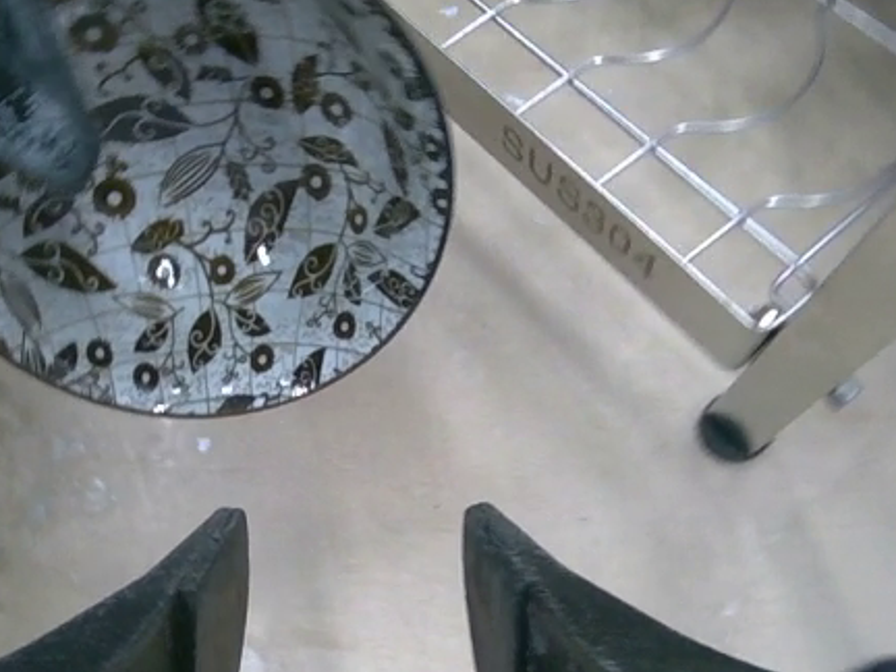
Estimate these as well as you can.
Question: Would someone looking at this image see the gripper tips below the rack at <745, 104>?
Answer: Yes.

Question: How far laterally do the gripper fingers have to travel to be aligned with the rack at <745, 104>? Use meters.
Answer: Roughly 0.150 meters right.

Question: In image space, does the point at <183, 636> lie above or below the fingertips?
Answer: The point at <183, 636> appears below the fingertips in the frame.

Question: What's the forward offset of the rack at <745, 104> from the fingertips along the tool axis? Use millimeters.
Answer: 211 millimeters ahead.

